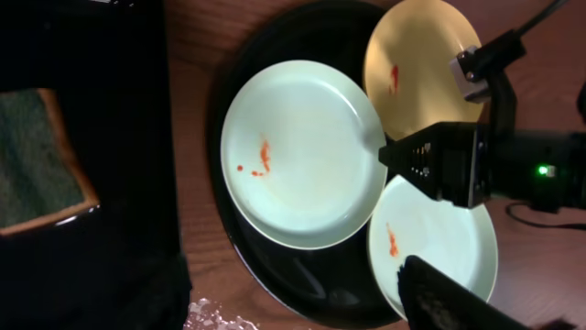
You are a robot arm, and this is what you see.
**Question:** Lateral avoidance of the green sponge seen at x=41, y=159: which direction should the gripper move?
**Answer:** right

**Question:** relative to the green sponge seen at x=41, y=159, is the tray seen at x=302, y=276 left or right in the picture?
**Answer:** right

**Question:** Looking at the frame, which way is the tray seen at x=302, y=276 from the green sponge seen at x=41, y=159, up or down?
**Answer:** down

